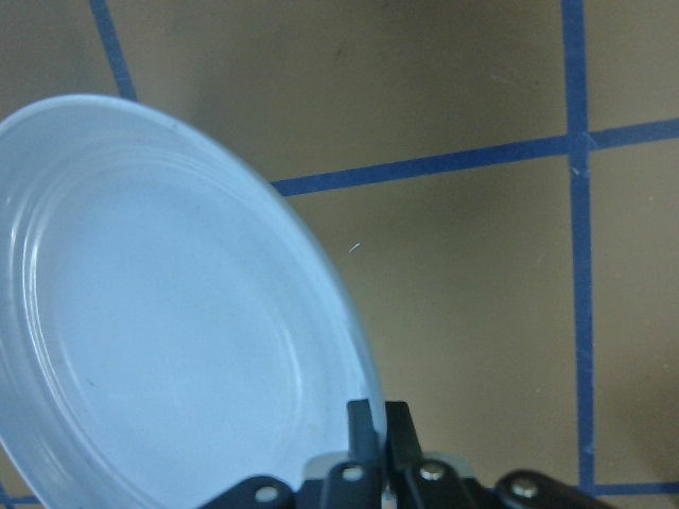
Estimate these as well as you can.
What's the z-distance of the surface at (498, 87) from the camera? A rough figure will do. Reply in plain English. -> Along the camera's viewing axis, the surface at (498, 87) is 25 cm out.
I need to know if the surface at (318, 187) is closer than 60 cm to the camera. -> yep
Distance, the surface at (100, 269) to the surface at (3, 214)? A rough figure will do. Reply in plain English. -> The direct distance between the surface at (100, 269) and the surface at (3, 214) works out to 4 cm.
